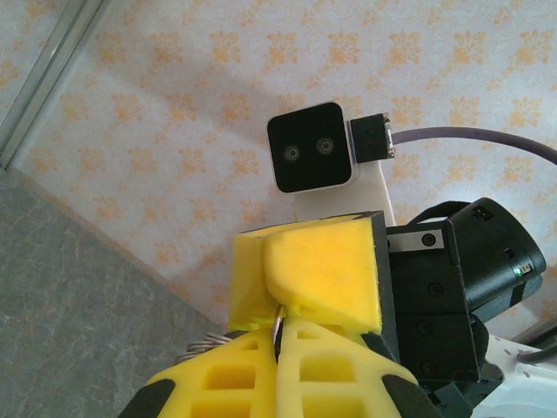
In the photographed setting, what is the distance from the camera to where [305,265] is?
90mm

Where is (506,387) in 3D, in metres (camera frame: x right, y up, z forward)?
(0.172, -0.131, 0.251)

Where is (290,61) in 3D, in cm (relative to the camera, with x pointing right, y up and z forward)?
(2.6, 23.7, 54.5)

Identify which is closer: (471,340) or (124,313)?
(471,340)

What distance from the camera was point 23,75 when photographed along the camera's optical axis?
21.16 inches

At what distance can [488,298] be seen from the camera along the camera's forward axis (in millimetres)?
203

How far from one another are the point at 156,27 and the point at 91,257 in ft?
1.297

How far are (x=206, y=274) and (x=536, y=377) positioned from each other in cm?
54.9

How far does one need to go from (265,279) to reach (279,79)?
521 millimetres

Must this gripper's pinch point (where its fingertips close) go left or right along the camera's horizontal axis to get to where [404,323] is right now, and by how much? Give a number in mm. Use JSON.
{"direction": "right", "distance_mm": 53}

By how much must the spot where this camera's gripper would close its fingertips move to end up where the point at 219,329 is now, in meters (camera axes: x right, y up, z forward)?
(-0.110, -0.204, 0.589)

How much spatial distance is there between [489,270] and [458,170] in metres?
0.449

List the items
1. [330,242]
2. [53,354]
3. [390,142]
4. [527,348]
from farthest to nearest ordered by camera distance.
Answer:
[53,354]
[527,348]
[390,142]
[330,242]

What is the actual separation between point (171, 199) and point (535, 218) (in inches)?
26.11

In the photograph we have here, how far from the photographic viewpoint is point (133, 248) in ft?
2.255

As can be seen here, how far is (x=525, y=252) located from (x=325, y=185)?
123mm

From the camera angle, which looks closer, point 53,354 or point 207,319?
point 53,354

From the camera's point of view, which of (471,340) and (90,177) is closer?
(471,340)

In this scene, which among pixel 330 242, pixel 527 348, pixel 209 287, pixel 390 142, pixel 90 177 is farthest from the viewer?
pixel 209 287

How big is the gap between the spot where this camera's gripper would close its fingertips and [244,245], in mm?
28

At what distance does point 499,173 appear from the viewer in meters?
0.584

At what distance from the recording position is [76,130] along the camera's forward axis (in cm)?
60.8

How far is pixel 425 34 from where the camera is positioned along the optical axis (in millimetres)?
517

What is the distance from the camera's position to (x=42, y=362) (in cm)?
41.5

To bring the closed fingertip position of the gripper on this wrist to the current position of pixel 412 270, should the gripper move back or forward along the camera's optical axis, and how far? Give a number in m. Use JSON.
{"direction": "forward", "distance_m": 0.055}

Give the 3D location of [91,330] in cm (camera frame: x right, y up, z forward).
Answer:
(-26.3, -17.4, 49.0)

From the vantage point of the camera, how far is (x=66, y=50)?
54.1cm
